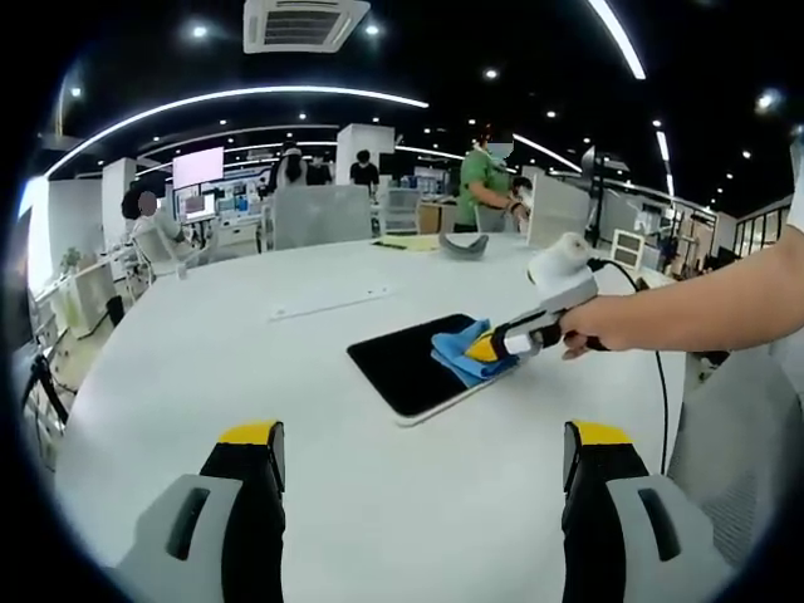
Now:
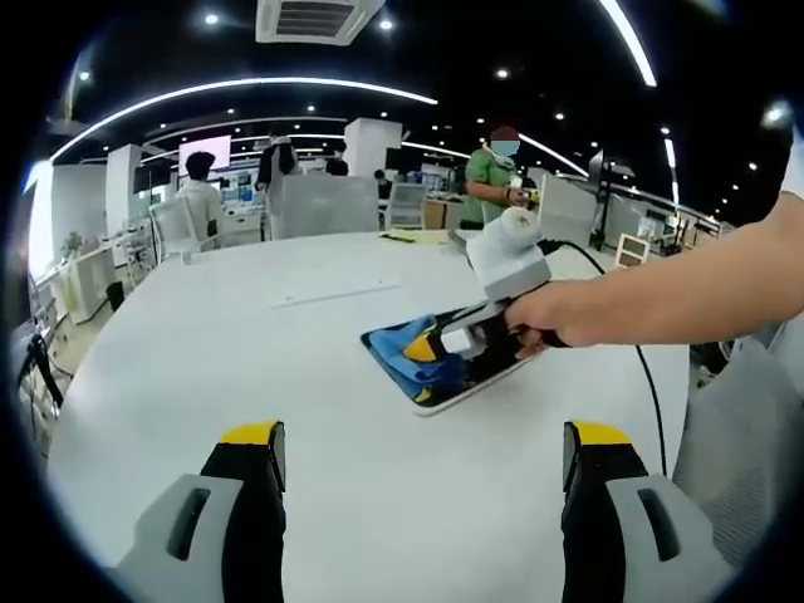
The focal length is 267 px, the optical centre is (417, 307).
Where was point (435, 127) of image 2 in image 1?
[427, 130]
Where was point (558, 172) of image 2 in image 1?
[552, 170]
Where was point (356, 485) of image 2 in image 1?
[347, 492]
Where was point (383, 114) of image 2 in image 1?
[375, 120]
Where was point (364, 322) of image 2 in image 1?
[357, 332]
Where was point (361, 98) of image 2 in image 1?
[352, 104]
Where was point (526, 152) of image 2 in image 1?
[520, 151]
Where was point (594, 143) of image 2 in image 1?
[587, 140]
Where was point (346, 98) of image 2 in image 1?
[337, 105]
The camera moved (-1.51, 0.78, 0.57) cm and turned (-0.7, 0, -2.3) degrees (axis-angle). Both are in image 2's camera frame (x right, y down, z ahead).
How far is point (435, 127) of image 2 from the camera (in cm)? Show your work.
In image 1: (427, 130)
Lens distortion: too large to triangulate
Estimated depth ≈ 519.8 cm
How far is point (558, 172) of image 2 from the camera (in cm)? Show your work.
In image 1: (552, 170)
Lens distortion: too large to triangulate
Estimated depth ≈ 514.7 cm
